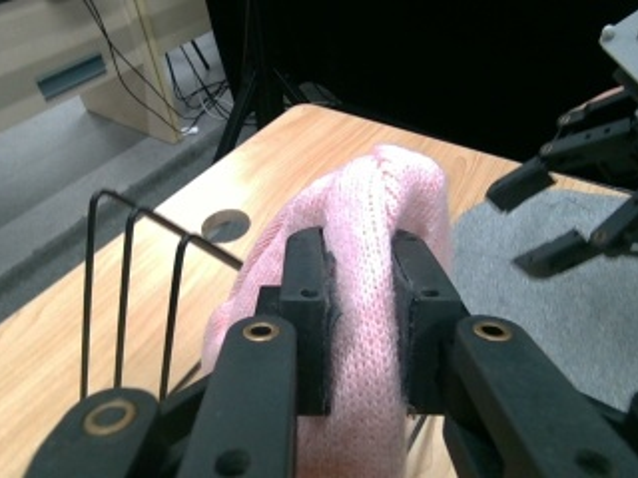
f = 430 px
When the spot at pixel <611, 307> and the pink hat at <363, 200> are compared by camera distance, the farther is the spot at pixel <611, 307>.
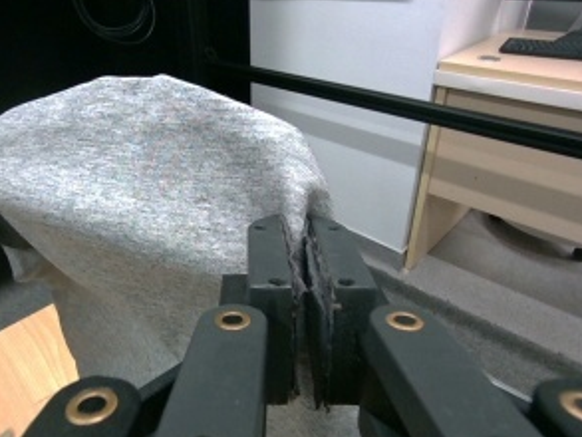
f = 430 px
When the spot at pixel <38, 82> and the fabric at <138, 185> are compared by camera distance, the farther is the spot at pixel <38, 82>.
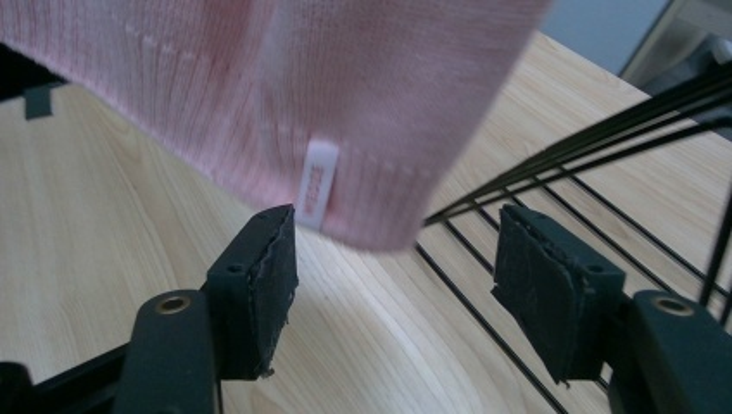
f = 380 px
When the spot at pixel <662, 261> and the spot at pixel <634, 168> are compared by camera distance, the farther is the spot at pixel <634, 168>.
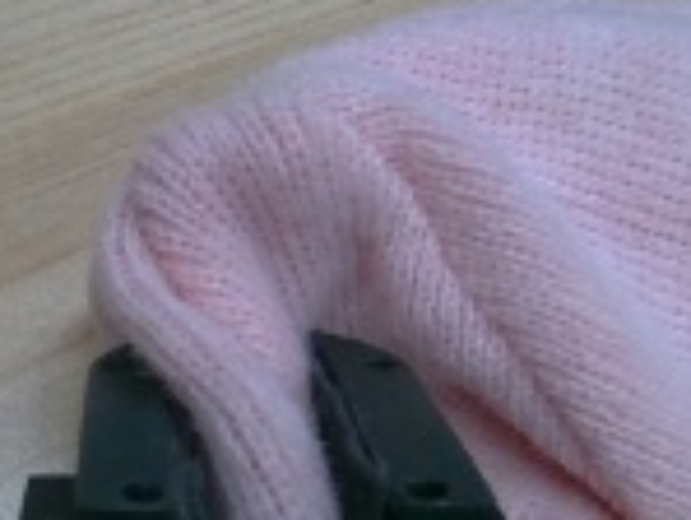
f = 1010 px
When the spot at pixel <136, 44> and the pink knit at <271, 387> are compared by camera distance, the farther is the spot at pixel <136, 44>.
